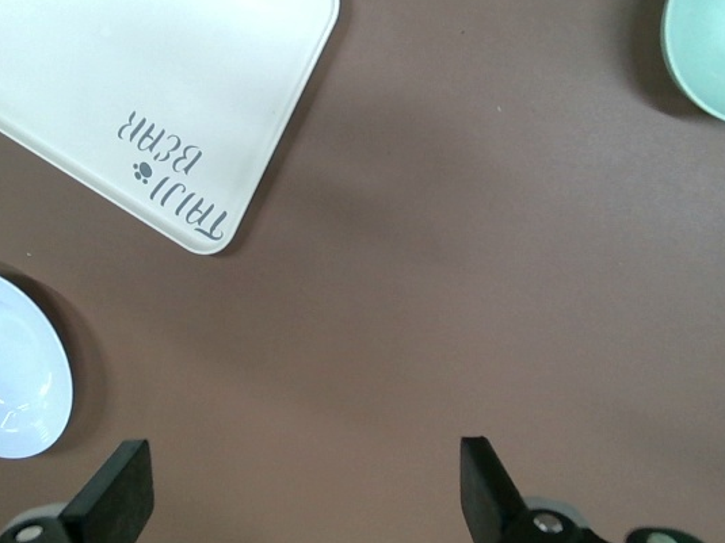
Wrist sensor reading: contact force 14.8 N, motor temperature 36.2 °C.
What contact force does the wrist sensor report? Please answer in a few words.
14.8 N

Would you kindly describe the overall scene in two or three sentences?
The camera looks down on a plain brown surface that is largely empty in the middle. A white tray with dark lettering and a paw print occupies the upper left, while a round white dish and a mint-green dish are partly visible at the left edge and the upper right corner. Two dark gripper fingers extend into view from the bottom.

25 cm: is the point at (567, 54) farther than that from the camera?
yes

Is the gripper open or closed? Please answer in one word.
Open

Estimate, in the real 3D scene, the distance from the point at (567, 54) to the tray at pixel (122, 62). (in centimeters) Reply in plain English.
roughly 37.1 cm

Can you tell how far the tray at pixel (122, 62) is from the camera in centimeters? Reply in plain English.
Close to 45.3 cm.

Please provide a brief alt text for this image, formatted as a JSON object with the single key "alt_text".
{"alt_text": "A brown surface seen from above, with a white tray, a white dish and a mint-green dish partly visible at the edges, and two dark gripper fingers at the bottom."}

How far away from the viewer does the point at (377, 167) sit in centimeters? Reply in plain English.
The point at (377, 167) sits about 43.1 cm away.

